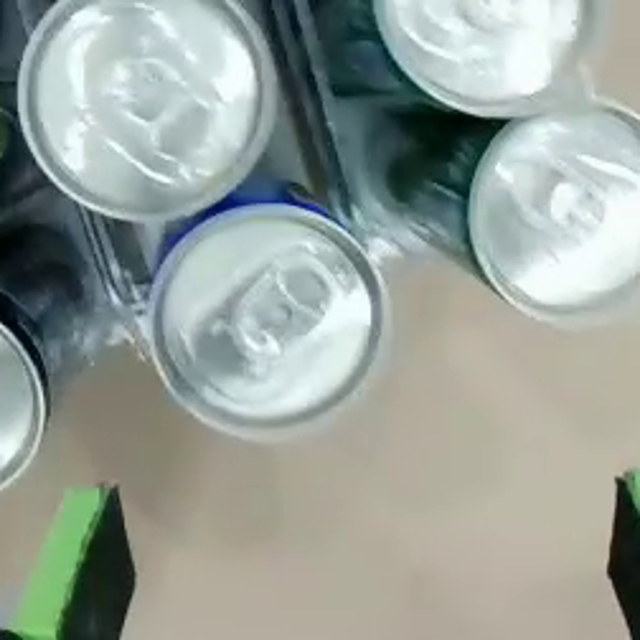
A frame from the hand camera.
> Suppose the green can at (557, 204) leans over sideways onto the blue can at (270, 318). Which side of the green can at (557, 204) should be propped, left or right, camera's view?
Left.
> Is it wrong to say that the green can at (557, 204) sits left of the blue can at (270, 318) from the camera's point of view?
Yes.
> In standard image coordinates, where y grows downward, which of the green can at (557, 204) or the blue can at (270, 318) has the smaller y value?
The green can.
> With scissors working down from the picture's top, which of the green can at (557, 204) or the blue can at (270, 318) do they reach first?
The green can.
